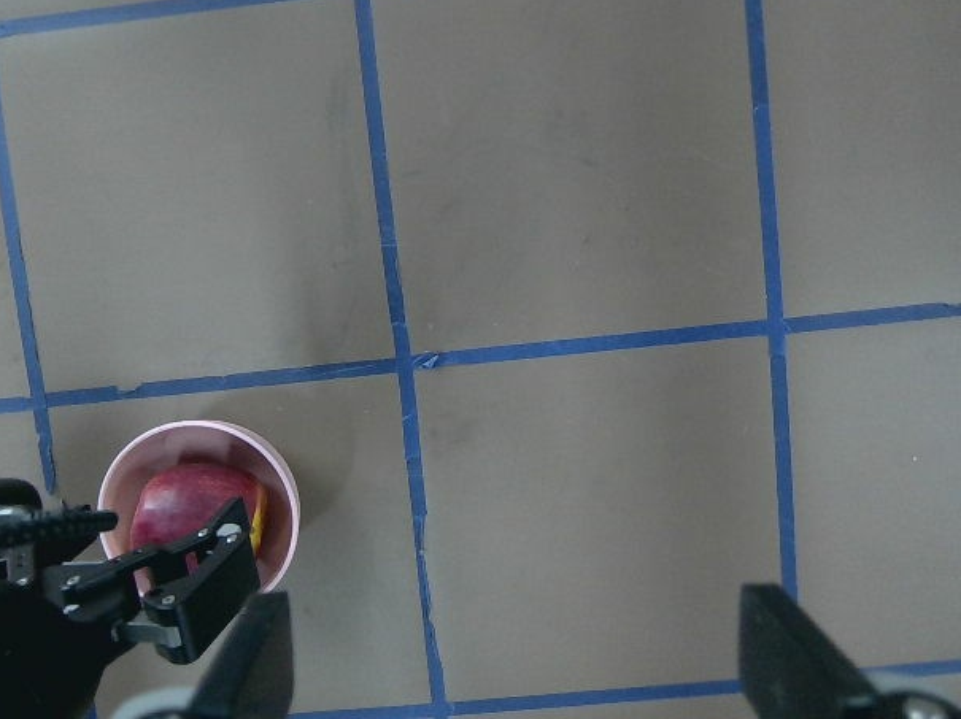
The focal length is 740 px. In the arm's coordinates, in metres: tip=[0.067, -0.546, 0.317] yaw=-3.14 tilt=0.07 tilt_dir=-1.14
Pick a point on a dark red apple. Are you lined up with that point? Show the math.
Dark red apple: at (183, 497)
Spot straight below the gripper: (494, 410)
Error right in the image: about -0.180 m
Error up in the image: about -0.039 m
Image right, in the arm's axes = (cos(yaw), sin(yaw)) = (cos(-3.14), sin(-3.14)) = (-1.000, -0.002)
Image up, in the arm's axes = (-sin(yaw), cos(yaw)) = (0.002, -1.000)
Move = error right * image right + error up * image up = -0.180 * (-1.000, -0.002) + (-0.039) * (0.002, -1.000) = (0.180, 0.039) m
Goal = tip + move = (0.067, -0.546) + (0.180, 0.039) = (0.247, -0.507) m
Length of the move = sqrt(0.180^2 + 0.039^2) = 0.184 m
Lined up (within 0.02 m)? 0.184 >= 0.02, so no
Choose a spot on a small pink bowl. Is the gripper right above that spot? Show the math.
Small pink bowl: at (232, 445)
Spot straight below the gripper: (494, 410)
Error right in the image: about -0.163 m
Error up in the image: about -0.016 m
Image right, in the arm's axes = (cos(yaw), sin(yaw)) = (cos(-3.14), sin(-3.14)) = (-1.000, -0.002)
Image up, in the arm's axes = (-sin(yaw), cos(yaw)) = (0.002, -1.000)
Move = error right * image right + error up * image up = -0.163 * (-1.000, -0.002) + (-0.016) * (0.002, -1.000) = (0.163, 0.016) m
Goal = tip + move = (0.067, -0.546) + (0.163, 0.016) = (0.230, -0.530) m
Length of the move = sqrt(0.163^2 + 0.016^2) = 0.164 m
Lined up (within 0.02 m)? 0.164 >= 0.02, so no
